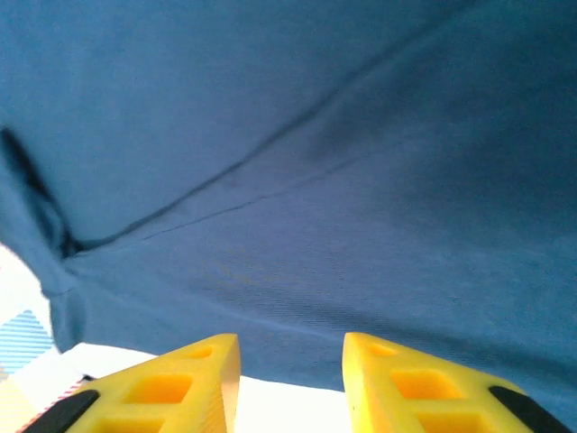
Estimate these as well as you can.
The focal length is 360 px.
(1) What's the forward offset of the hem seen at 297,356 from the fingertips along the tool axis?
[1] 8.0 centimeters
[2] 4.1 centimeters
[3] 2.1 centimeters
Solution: 1
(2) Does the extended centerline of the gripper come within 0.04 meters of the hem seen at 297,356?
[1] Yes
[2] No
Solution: 2
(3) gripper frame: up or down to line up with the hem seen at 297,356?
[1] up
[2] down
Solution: 2
